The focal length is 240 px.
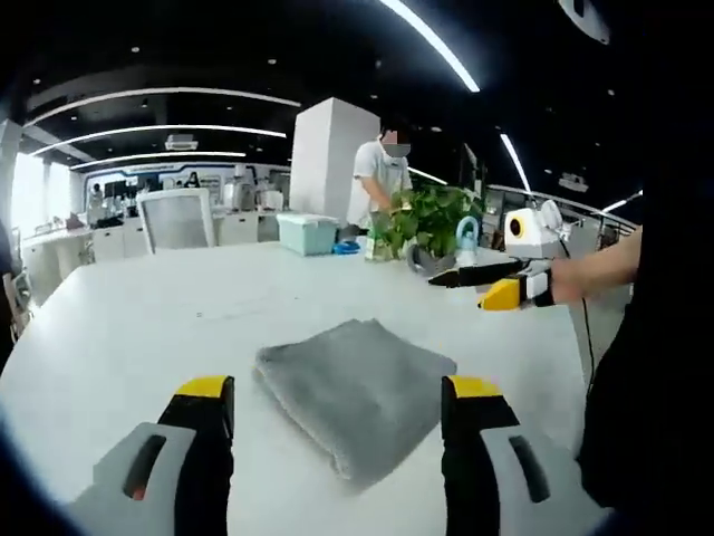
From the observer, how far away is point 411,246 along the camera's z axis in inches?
30.27

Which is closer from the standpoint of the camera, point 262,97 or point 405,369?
point 405,369

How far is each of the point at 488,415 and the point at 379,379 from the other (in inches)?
6.62

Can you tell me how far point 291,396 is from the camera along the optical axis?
195 millimetres

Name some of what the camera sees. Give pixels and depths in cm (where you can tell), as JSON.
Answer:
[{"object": "teal box", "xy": [307, 235], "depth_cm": 82.6}, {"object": "grey towel", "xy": [357, 391], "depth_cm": 20.5}, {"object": "green plant", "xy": [430, 218], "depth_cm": 72.3}, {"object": "white chair", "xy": [179, 218], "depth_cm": 89.2}, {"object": "white table", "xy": [135, 324]}, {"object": "person", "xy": [380, 179], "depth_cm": 155.3}]

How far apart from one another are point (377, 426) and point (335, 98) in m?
3.893

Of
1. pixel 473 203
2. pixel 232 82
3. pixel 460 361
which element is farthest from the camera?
pixel 232 82

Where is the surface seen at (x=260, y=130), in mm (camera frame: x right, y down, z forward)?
(-1902, -3146, 4356)

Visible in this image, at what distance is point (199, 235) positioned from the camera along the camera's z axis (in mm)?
962

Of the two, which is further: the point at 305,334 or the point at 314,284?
the point at 314,284

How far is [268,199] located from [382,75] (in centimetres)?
243.9

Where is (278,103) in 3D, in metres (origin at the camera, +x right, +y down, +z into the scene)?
(-1.174, -2.923, 3.241)

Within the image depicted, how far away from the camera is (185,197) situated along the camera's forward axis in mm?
834

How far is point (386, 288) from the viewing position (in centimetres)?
59.4

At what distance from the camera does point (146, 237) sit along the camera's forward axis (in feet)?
2.951

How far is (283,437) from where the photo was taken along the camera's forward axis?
0.588ft

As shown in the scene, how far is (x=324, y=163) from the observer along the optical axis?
10.600 ft

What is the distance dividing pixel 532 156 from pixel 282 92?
4.904 meters
